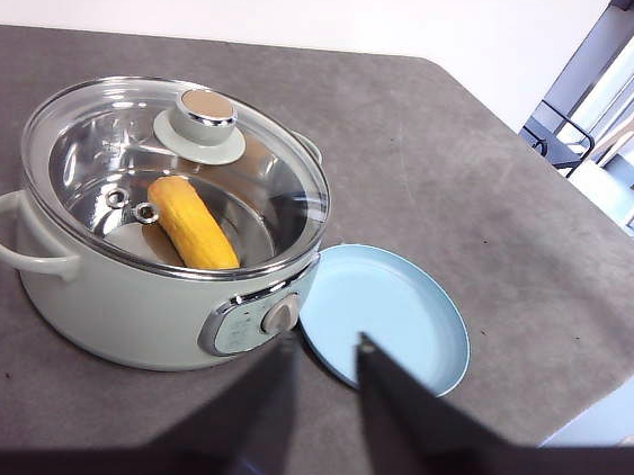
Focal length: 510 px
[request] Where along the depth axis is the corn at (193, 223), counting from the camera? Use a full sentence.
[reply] Seen from the camera, the corn at (193, 223) lies at a depth of 446 millimeters.
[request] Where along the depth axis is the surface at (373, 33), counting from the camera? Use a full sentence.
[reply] Seen from the camera, the surface at (373, 33) lies at a depth of 1100 millimeters.
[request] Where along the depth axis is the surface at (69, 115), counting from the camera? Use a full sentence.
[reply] Seen from the camera, the surface at (69, 115) lies at a depth of 427 millimeters.
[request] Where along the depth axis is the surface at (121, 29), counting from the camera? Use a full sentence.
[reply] Seen from the camera, the surface at (121, 29) lies at a depth of 828 millimeters.
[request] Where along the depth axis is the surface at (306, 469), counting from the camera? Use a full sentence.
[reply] Seen from the camera, the surface at (306, 469) lies at a depth of 415 millimeters.
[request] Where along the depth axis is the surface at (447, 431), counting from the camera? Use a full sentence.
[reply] Seen from the camera, the surface at (447, 431) lies at a depth of 102 millimeters.
